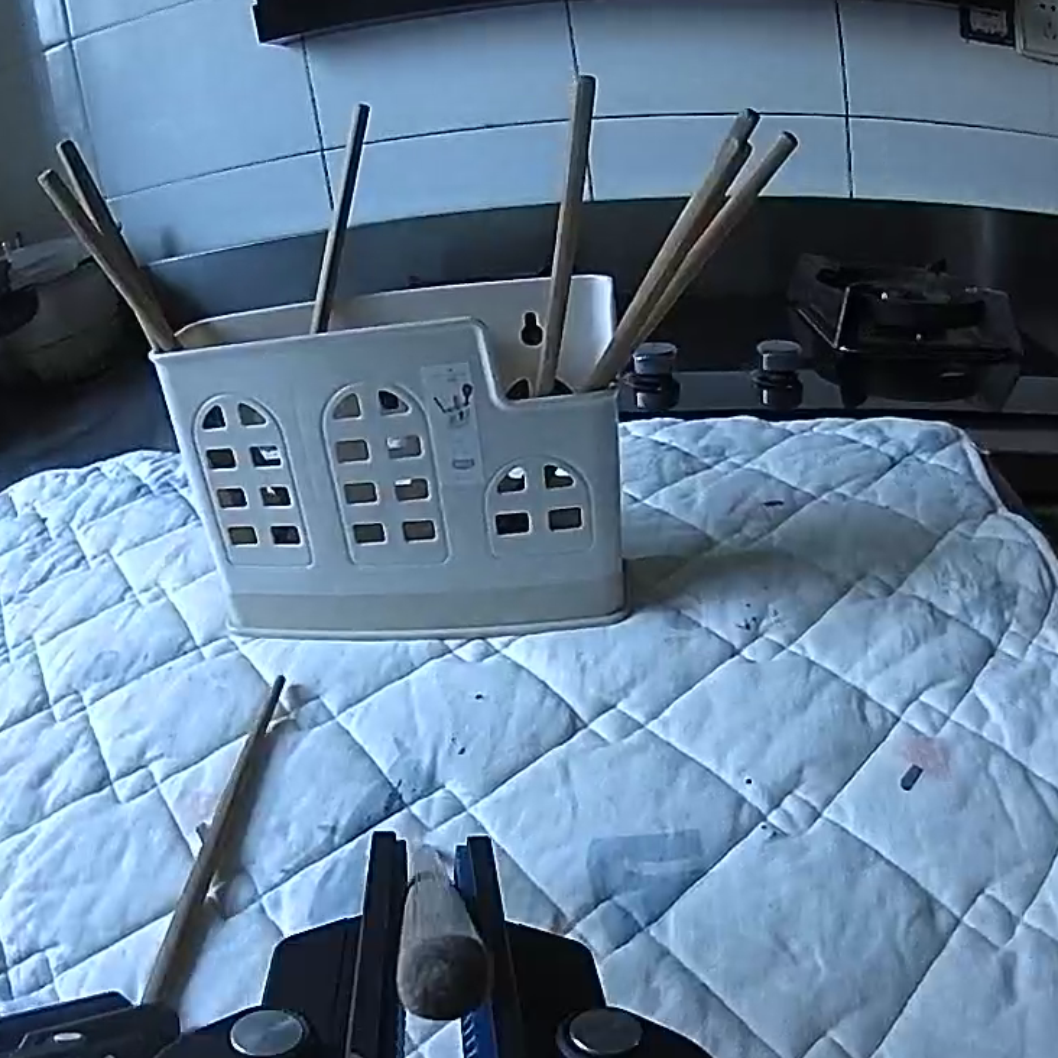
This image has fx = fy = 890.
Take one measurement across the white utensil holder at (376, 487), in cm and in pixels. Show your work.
Real size ≈ 15.6 cm
Edges: (374, 294), (411, 636)
Size in pixels = sqrt((411 - 374)^2 + (636 - 294)^2) = 344 px
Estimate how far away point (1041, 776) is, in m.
0.261
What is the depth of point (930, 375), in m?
0.668
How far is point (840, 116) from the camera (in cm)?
84.5
